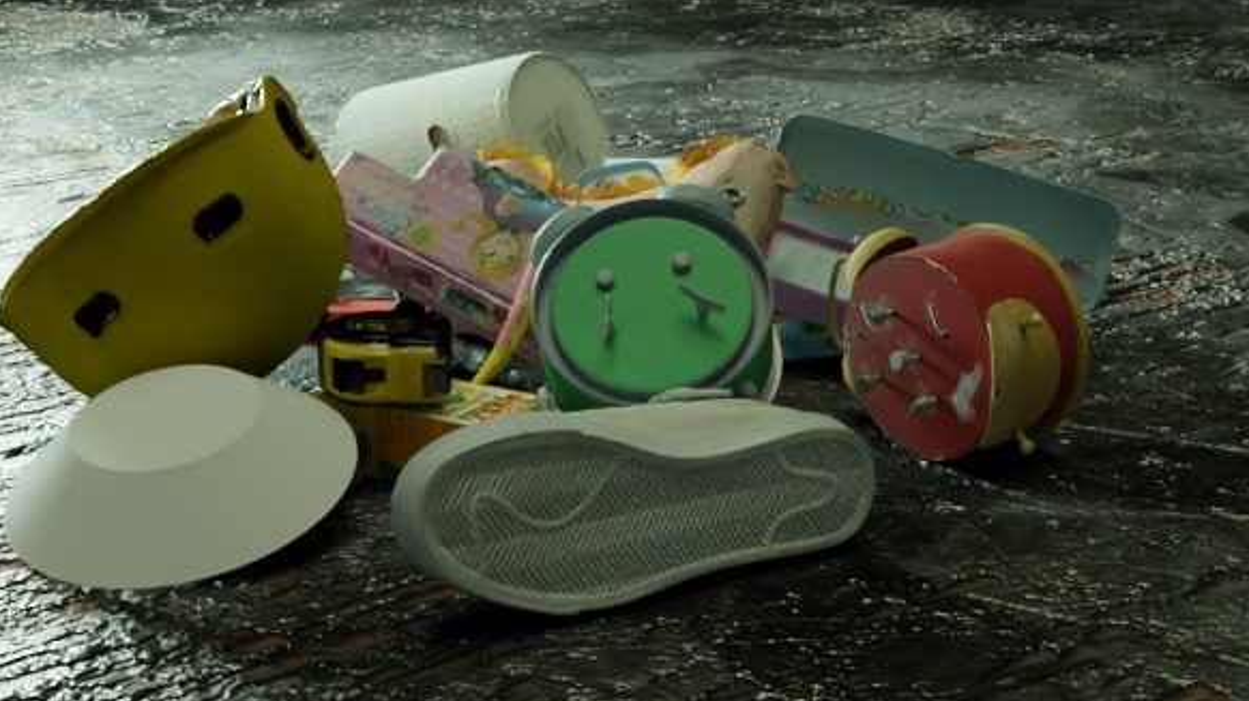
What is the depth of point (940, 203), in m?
1.158
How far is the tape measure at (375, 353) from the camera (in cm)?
102.2
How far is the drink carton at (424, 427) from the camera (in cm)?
103.0
